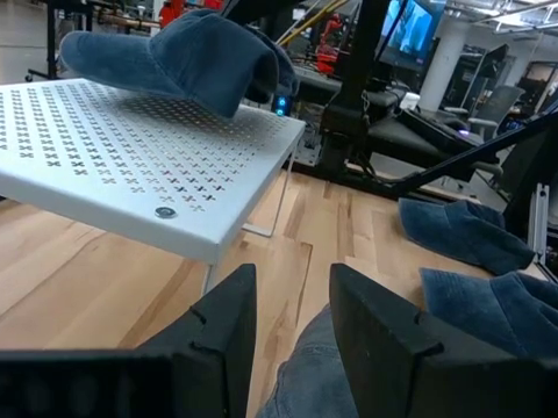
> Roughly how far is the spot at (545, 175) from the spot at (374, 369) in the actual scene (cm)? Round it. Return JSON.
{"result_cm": 55}
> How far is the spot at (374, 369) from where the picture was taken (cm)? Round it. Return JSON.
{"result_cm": 8}
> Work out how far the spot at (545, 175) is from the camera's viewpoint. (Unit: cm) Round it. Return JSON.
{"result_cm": 51}
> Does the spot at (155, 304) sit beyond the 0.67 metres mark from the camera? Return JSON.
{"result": false}
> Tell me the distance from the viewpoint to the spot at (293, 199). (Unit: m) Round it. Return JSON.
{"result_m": 0.54}
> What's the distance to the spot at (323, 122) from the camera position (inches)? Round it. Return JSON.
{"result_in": 24}
